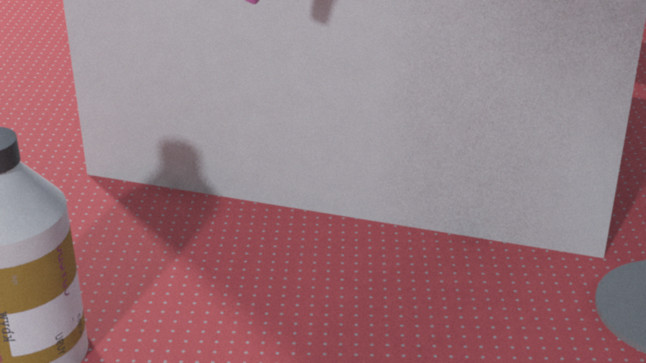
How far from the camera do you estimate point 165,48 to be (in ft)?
2.226

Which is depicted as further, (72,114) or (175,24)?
(72,114)

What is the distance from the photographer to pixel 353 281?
63.7cm

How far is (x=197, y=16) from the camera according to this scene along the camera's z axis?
0.659 meters

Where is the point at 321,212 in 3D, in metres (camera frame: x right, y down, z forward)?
(-0.001, 0.022, 0.708)

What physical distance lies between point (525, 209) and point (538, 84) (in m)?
0.090

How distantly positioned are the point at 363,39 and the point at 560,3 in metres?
0.124

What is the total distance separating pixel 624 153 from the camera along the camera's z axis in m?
0.781

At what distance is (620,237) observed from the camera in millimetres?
680

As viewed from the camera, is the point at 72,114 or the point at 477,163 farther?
the point at 72,114

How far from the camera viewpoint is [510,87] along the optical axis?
0.619m

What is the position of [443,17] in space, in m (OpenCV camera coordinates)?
(0.073, -0.100, 0.609)

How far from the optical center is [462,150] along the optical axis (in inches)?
25.60

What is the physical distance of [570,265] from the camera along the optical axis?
2.140 feet

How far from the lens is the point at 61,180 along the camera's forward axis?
746mm

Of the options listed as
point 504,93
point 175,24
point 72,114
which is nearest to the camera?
point 504,93

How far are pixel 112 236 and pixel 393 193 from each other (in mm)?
194

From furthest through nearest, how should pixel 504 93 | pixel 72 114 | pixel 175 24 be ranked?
pixel 72 114 > pixel 175 24 > pixel 504 93

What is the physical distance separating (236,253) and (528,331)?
198 mm

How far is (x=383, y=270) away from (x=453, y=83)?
12.8cm

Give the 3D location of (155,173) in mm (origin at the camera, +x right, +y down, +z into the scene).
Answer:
(-123, -6, 734)

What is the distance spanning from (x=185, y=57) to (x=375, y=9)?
5.51 inches
